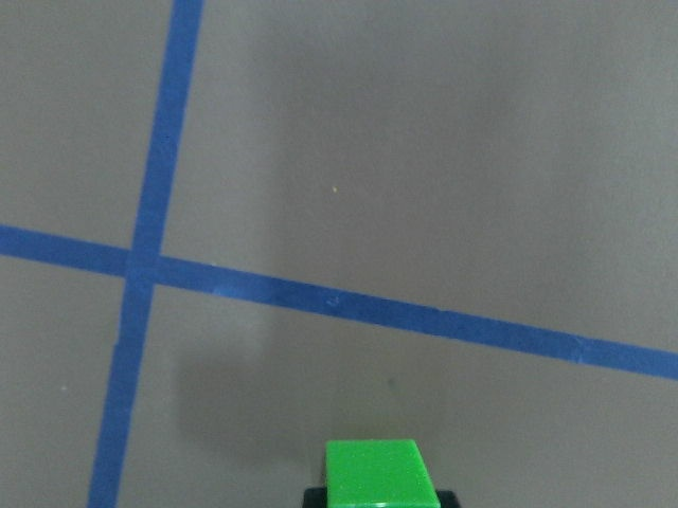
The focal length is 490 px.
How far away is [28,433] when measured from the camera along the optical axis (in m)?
0.172

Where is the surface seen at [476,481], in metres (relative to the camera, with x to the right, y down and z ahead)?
(0.051, 0.087, 0.185)

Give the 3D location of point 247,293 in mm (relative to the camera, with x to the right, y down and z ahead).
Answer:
(-33, 15, 175)

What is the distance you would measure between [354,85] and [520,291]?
9.7cm

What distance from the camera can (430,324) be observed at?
18.1 centimetres

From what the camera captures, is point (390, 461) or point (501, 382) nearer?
point (390, 461)

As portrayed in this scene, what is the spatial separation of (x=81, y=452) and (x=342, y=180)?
13.5cm

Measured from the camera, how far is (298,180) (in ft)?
0.571

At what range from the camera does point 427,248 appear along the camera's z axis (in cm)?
17.9

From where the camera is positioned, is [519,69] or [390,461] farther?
[519,69]

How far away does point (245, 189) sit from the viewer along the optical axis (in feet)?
0.567

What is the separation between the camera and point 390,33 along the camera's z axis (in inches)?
6.81

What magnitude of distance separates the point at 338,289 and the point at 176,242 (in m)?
0.060

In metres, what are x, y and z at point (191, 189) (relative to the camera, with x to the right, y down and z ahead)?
(-0.052, -0.022, 0.171)

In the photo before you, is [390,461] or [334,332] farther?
[334,332]

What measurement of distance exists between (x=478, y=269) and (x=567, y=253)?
34mm

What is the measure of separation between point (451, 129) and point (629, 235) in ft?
0.259

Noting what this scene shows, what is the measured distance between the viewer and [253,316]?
0.176m

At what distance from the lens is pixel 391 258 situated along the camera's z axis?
0.178 meters

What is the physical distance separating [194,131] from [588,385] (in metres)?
0.173

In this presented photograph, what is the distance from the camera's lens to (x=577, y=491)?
0.619ft
